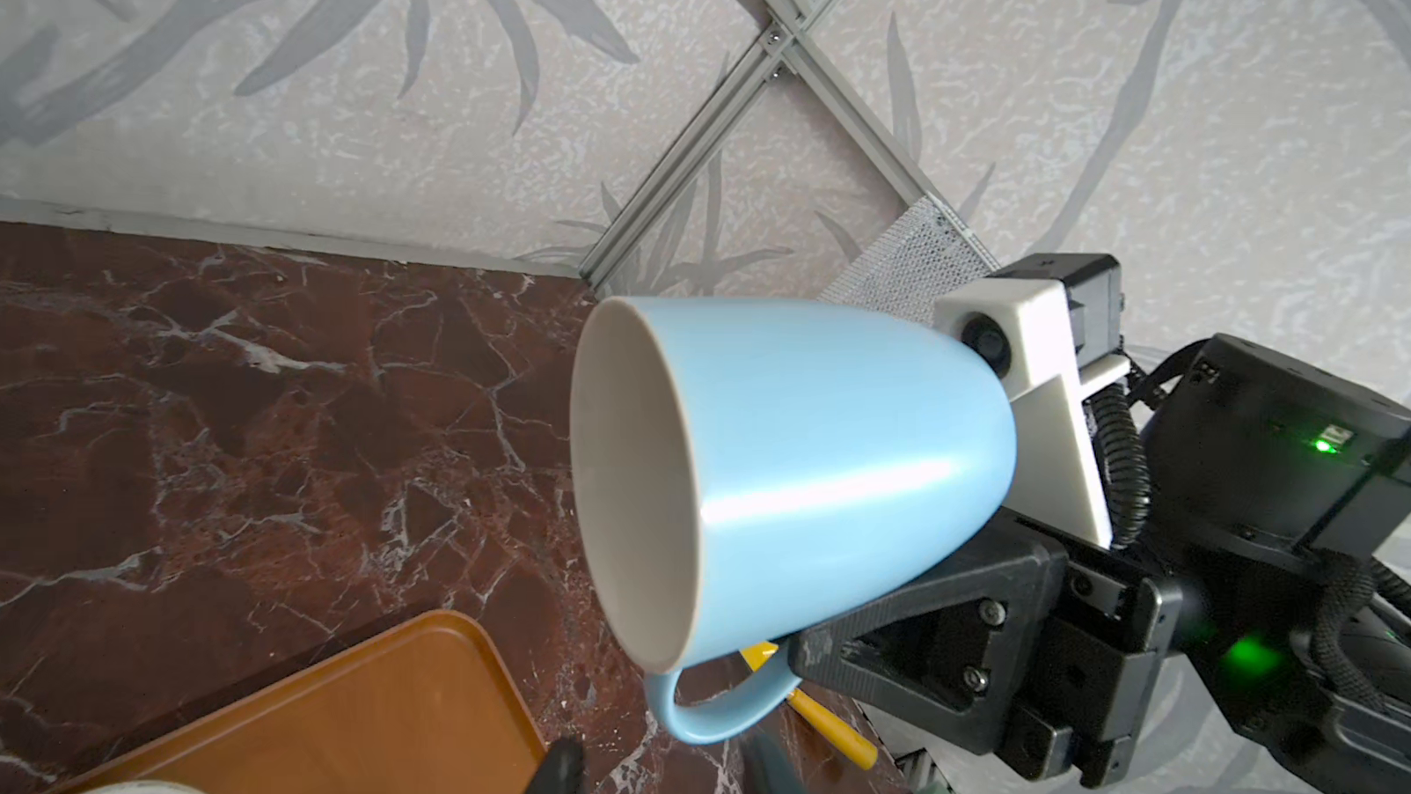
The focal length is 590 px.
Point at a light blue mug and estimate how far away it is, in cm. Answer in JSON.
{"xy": [810, 488], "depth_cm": 11.9}
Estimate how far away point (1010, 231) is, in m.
0.611
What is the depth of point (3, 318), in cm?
31.8
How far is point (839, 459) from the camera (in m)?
0.122
